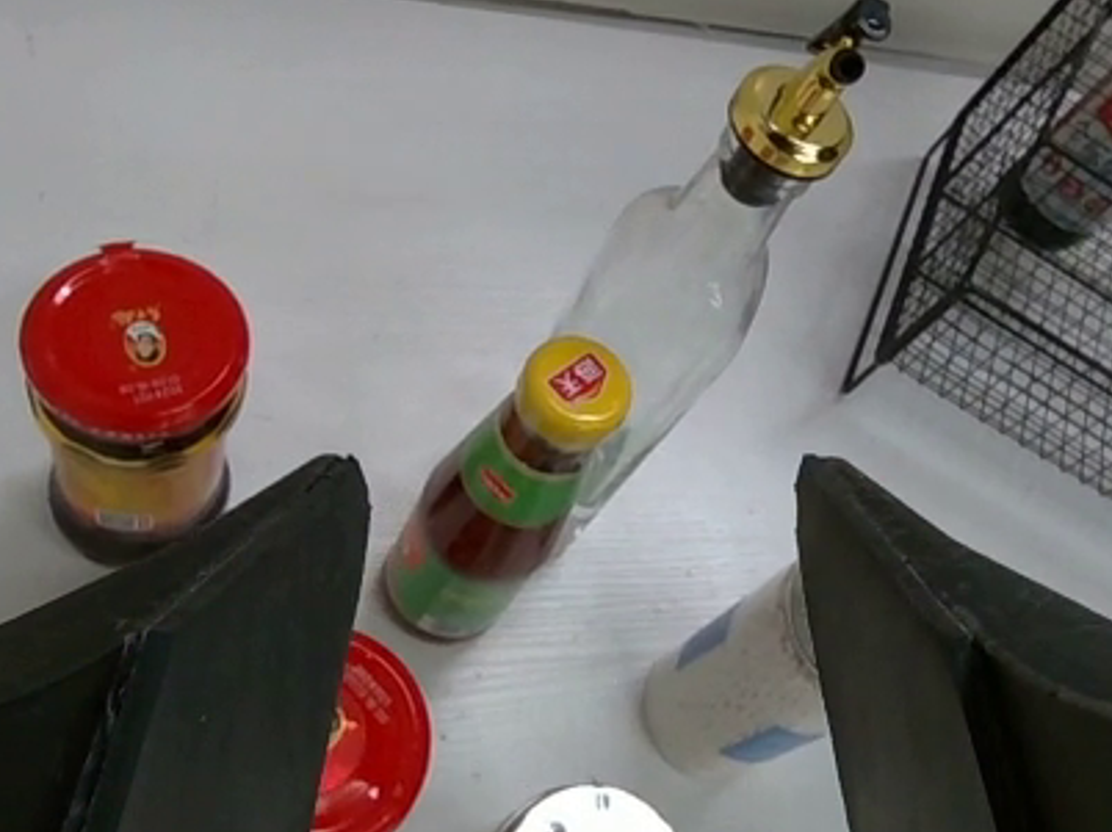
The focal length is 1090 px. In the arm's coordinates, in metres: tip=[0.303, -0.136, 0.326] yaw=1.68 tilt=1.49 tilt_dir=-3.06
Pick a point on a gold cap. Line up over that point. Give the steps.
Gold cap: at (573, 391)
Spot straight below the gripper: (367, 773)
Gap right in the image ≈ 0.037 m
Gap up in the image ≈ 0.097 m
Image right, in the arm's axes = (cos(yaw), sin(yaw)) = (cos(1.68), sin(1.68)) = (-0.109, 0.994)
Image up, in the arm's axes = (-sin(yaw), cos(yaw)) = (-0.994, -0.109)
Move = gap right · image right + gap up · image up = 0.037 · (-0.109, 0.994) + 0.097 · (-0.994, -0.109) = (-0.100, 0.026) m
Goal = tip + move = (0.303, -0.136) + (-0.100, 0.026) = (0.203, -0.110) m
Distance to move = √((-0.100)² + 0.026²) = 0.103 m
Lined up to begin with (within 0.02 m)? 0.103 ≥ 0.02, so no
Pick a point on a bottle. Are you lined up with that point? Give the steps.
Bottle: at (488, 521)
Spot straight below the gripper: (367, 773)
Gap right in the image ≈ 0.030 m
Gap up in the image ≈ 0.085 m
Image right, in the arm's axes = (cos(yaw), sin(yaw)) = (cos(1.68), sin(1.68)) = (-0.109, 0.994)
Image up, in the arm's axes = (-sin(yaw), cos(yaw)) = (-0.994, -0.109)
Move = gap right · image right + gap up · image up = 0.030 · (-0.109, 0.994) + 0.085 · (-0.994, -0.109) = (-0.088, 0.021) m
Goal = tip + move = (0.303, -0.136) + (-0.088, 0.021) = (0.215, -0.115) m
Distance to move = √((-0.088)² + 0.021²) = 0.090 m
Lined up (within 0.02 m)? 0.090 ≥ 0.02, so no
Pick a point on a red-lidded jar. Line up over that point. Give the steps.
Red-lidded jar: at (131, 341)
Spot straight below the gripper: (367, 773)
Gap right in the image ≈ -0.089 m
Gap up in the image ≈ 0.117 m
Image right, in the arm's axes = (cos(yaw), sin(yaw)) = (cos(1.68), sin(1.68)) = (-0.109, 0.994)
Image up, in the arm's axes = (-sin(yaw), cos(yaw)) = (-0.994, -0.109)
Move = gap right · image right + gap up · image up = -0.089 · (-0.109, 0.994) + 0.117 · (-0.994, -0.109) = (-0.107, -0.101) m
Goal = tip + move = (0.303, -0.136) + (-0.107, -0.101) = (0.196, -0.237) m
Distance to move = √((-0.107)² + (-0.101)²) = 0.147 m
Lined up to begin with (within 0.02 m)? 0.147 ≥ 0.02, so no
